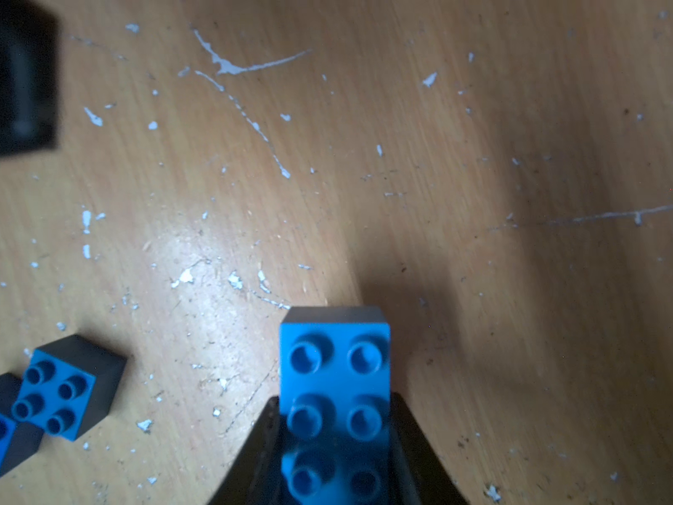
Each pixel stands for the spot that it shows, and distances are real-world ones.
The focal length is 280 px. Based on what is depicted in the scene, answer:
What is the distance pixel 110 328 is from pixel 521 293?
20.0cm

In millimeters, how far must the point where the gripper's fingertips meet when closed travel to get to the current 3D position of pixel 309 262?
60

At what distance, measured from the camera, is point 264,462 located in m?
0.059

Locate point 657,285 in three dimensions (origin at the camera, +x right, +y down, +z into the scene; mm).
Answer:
(142, 14, 132)

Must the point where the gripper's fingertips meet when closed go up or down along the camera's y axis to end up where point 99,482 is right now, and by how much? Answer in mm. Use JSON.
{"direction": "down", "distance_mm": 62}

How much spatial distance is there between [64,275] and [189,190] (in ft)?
0.256

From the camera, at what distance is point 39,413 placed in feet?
0.403

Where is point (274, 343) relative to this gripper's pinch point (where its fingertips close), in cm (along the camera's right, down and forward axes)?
(-2.6, -0.9, 4.1)

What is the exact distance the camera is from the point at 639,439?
0.135 m

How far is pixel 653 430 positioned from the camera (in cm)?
13.5

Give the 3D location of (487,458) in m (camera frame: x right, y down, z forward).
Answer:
(0.071, 0.091, 0.137)

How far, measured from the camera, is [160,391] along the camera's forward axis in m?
0.139

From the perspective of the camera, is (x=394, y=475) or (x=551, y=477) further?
(x=551, y=477)

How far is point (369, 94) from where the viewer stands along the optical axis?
0.424 ft

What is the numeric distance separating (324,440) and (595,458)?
144 millimetres

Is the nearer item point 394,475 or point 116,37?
point 394,475

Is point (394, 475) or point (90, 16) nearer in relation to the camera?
point (394, 475)

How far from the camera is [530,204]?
0.130m

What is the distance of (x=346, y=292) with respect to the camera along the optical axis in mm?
134

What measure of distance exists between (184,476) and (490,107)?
222mm

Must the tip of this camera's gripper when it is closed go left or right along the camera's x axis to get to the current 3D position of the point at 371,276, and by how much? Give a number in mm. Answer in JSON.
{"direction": "right", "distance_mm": 20}

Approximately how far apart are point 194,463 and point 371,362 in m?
0.129

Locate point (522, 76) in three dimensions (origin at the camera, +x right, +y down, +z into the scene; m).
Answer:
(0.081, -0.072, 0.128)

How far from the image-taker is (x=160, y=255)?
0.135 metres

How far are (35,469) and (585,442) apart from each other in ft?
0.907
